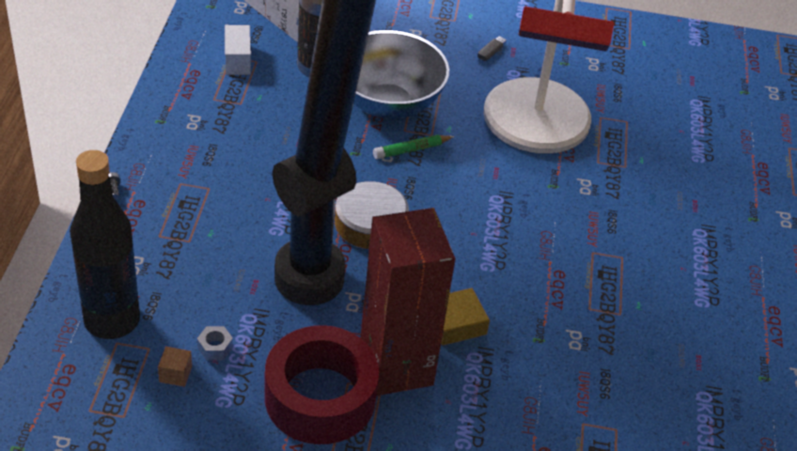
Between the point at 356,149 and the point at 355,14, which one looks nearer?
the point at 355,14

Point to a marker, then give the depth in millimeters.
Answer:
(410,146), 1556 millimeters

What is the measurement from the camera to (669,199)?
1.546 meters

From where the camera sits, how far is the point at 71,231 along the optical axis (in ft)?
4.043

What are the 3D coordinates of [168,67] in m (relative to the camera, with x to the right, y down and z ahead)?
(-0.302, -0.208, 1.642)

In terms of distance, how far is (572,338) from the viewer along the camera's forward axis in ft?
4.519

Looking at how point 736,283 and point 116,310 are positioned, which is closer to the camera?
point 116,310

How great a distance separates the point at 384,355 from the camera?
4.112ft

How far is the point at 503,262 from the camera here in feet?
4.752

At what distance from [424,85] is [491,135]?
0.115 m

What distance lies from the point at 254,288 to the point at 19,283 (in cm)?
94.5

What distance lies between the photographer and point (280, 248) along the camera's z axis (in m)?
1.392

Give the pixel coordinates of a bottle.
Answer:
(103, 253)

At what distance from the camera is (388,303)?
1.195m

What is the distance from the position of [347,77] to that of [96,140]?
1423 millimetres

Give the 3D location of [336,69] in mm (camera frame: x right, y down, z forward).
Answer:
(-56, -141, 1131)

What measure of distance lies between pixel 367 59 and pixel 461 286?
1.261 feet

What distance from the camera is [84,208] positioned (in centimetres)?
120.7

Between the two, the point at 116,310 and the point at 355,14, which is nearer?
the point at 355,14
